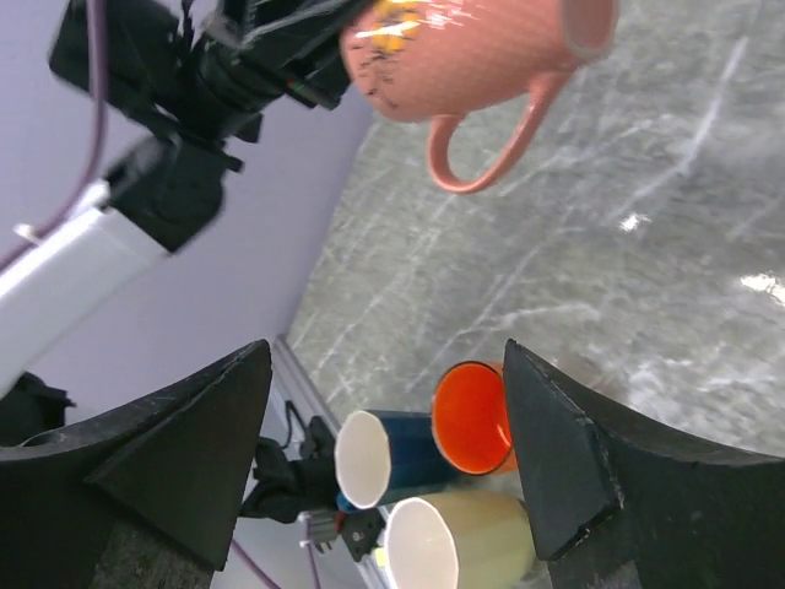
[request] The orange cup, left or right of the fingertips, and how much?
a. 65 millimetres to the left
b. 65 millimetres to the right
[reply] b
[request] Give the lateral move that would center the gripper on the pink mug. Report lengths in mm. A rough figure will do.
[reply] 19 millimetres to the right
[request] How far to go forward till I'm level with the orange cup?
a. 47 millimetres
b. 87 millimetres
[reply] b
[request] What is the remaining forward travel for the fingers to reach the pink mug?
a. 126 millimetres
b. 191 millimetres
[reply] a
